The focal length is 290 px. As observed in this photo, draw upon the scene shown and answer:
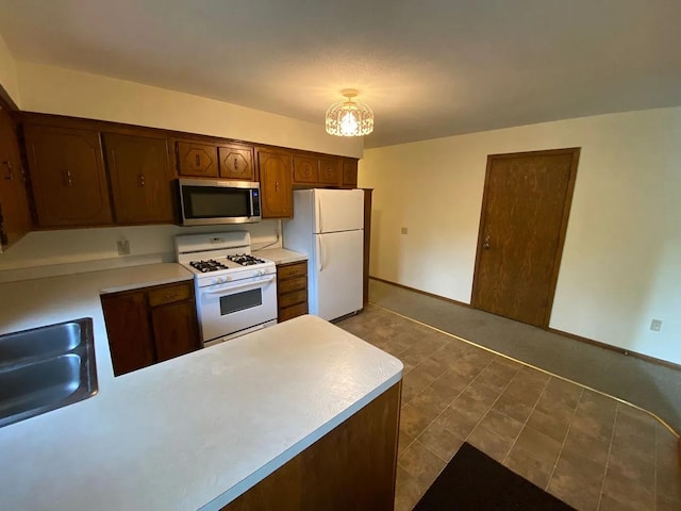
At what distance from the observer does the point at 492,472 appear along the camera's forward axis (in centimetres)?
168

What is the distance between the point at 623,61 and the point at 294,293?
3087 mm

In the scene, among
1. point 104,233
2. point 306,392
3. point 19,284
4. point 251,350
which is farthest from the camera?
point 104,233

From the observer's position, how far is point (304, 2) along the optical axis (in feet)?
4.12

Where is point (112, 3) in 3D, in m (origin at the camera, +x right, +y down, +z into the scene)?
(-1.02, -1.13, 1.28)

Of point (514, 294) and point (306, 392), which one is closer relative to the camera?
point (306, 392)

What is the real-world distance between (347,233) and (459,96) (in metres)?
1.73

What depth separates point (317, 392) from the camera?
96 cm

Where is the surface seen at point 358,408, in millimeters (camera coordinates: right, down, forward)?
(57, 497, 927)

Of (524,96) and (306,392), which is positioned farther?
(524,96)

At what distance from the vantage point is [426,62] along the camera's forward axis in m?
1.78

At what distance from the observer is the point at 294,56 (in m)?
1.74

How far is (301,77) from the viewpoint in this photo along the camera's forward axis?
2.02 metres

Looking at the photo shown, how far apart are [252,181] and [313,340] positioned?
2.11m

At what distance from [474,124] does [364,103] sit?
1.50 metres

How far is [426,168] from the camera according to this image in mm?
4230

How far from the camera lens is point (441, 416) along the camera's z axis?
2094mm

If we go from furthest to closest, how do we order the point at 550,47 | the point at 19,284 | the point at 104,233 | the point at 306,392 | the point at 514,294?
the point at 514,294
the point at 104,233
the point at 19,284
the point at 550,47
the point at 306,392

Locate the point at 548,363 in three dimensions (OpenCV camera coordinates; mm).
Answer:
(2000, 1038, 2740)

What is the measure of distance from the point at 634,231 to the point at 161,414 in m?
3.94

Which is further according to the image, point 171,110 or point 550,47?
point 171,110

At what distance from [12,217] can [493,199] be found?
4.32 metres

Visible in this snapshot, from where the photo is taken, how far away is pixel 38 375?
127cm
